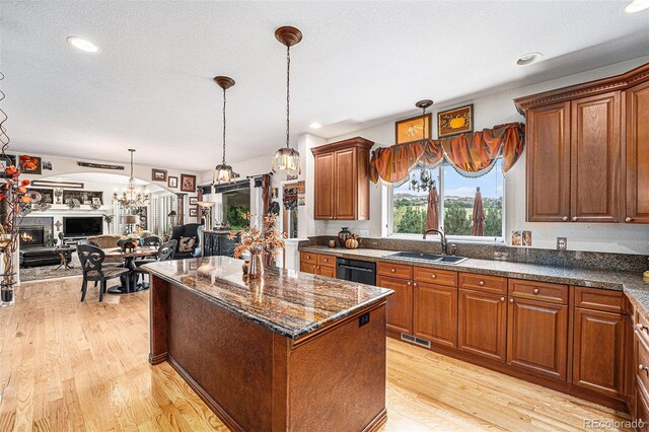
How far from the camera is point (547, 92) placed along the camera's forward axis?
2.47m

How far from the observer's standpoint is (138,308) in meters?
4.26

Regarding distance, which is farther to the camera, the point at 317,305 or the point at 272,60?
the point at 272,60

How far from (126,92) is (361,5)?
269 centimetres

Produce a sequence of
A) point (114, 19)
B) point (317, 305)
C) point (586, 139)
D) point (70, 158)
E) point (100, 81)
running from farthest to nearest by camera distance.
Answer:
point (70, 158), point (100, 81), point (586, 139), point (114, 19), point (317, 305)

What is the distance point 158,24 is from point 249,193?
4.97 meters

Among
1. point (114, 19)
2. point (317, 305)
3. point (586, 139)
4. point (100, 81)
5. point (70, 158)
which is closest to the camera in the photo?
point (317, 305)

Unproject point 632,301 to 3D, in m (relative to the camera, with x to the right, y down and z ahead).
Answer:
(1.93, 0.54, 1.79)

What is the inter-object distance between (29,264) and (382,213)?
365 inches

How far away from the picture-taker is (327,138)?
4730 millimetres

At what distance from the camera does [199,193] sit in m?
8.19

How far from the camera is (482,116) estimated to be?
125 inches

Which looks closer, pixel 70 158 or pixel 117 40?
pixel 117 40

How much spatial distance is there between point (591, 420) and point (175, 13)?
153 inches

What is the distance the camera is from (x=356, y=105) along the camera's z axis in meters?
3.39

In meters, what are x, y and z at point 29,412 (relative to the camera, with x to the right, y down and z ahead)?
(-2.10, 1.40, 2.03)

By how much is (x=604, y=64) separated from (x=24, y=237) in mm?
13002

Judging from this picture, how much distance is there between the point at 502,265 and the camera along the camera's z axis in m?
2.73

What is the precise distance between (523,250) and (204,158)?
6151 mm

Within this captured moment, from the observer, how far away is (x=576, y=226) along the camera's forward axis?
104 inches

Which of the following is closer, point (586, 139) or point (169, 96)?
point (586, 139)

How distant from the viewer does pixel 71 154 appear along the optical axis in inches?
231

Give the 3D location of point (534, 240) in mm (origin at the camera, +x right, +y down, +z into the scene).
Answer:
(2101, 248, 2848)
